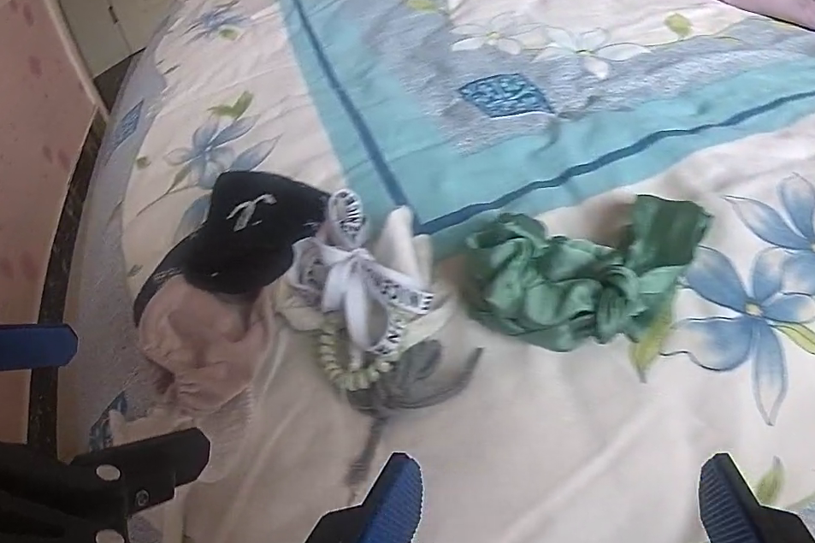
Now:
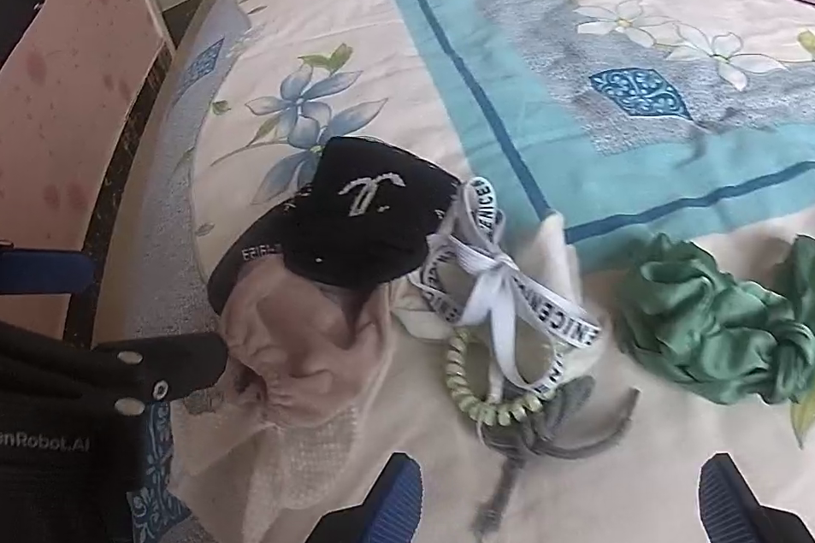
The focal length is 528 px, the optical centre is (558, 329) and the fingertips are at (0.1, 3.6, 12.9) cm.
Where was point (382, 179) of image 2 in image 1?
[259, 200]
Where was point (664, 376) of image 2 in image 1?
[505, 333]
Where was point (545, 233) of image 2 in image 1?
[391, 224]
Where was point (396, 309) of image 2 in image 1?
[281, 308]
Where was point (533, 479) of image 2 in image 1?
[393, 433]
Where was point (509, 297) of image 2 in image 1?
[358, 281]
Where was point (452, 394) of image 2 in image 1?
[324, 370]
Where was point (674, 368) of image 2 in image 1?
[507, 322]
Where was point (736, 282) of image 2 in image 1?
[565, 242]
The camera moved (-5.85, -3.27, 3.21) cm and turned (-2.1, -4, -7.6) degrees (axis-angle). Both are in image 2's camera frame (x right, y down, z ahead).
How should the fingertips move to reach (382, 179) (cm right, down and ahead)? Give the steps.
Same point in image 1: (259, 200)
Lens distortion: too large to triangulate
Depth by eye ≈ 24.4 cm
Right of the camera ≈ -8.7 cm
Down from the camera ≈ -7.5 cm
From the fingertips = (right, down, depth) - fingertips = (-8.7, -7.5, 24.4) - (0.1, 3.6, 12.9) = (-8.8, -11.1, 11.5) cm
If I closed now, would that point be between the fingertips? no
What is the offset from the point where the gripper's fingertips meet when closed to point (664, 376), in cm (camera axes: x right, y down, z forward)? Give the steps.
Same point in image 1: (505, 333)
Lens distortion: small
Without the rotation = (505, 333) rotated by (2.1, 4, 7.6) degrees = (543, 309)
Parallax in x = 543 - 664 = -121 px
Pixels from centre = 543 - 558 = -15 px
Depth = (focal length · move right - pixels from centre · move ahead) / parallax = (528 · (-5.85) - (-15) · 3.21) / (-121) = (-3088.8 - (-48.15)) / (-121) = -3040.65 / (-121) = 25.1 cm
Right of the camera = (x - centre x) · depth / focal length = (664 - 558) · 25.1 / 528 = 5.0 cm
Down from the camera = (y - centre y) · depth / focal length = (376 - 329) · 25.1 / 528 = 2.2 cm
From the fingertips = (right, down, depth) - fingertips = (5.0, 2.2, 25.1) - (0.1, 3.6, 12.9) = (4.9, -1.4, 12.2) cm
If I closed now, would that point be between the fingertips? no
